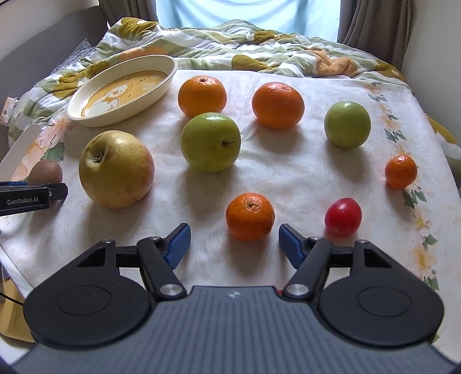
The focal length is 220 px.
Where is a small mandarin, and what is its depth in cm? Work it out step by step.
Position in the image: (250, 216)
Opposite edges: (225, 216), (275, 216)
Size in the image = 275 − 225 = 50 px
Real size ≈ 3.5 cm
Distance from the camera = focal length × real size / size in the image = 220 × 3.5 / 50 = 15.4 cm
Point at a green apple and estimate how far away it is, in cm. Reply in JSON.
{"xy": [211, 142], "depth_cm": 16.8}
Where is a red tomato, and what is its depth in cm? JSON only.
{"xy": [343, 217], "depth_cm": 14.2}
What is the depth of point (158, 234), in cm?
16.3
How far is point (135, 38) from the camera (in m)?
0.841
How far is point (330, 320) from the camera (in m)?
0.041
